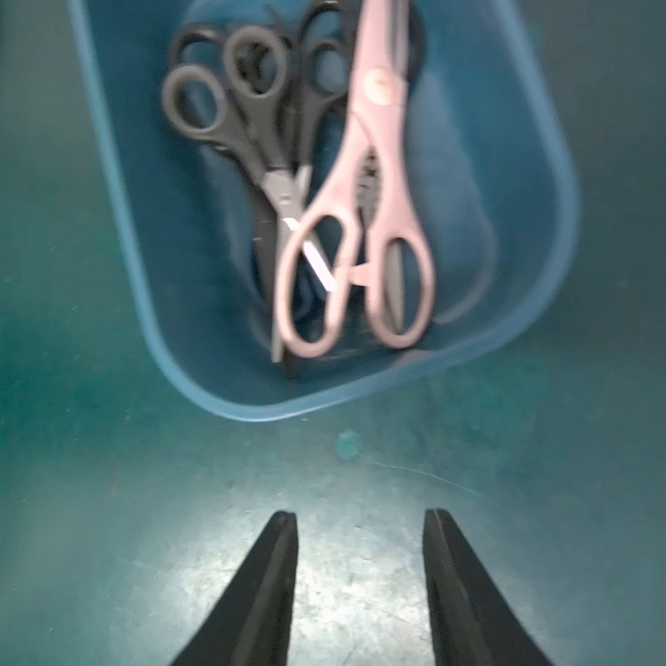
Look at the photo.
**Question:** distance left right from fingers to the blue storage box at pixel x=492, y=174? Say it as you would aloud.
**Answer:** Seven centimetres right

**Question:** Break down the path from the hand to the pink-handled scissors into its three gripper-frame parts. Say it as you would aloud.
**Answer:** One centimetre right, nine centimetres up and fourteen centimetres forward

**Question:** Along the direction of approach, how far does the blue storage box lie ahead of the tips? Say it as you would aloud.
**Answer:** Fourteen centimetres

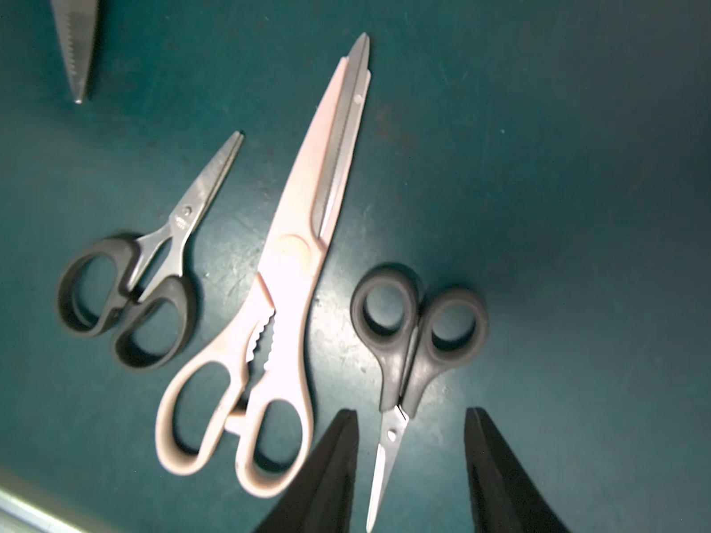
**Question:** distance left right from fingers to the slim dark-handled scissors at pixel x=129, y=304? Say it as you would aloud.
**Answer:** Thirteen centimetres left

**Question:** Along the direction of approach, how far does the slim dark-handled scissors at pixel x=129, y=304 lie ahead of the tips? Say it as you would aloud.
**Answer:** Six centimetres

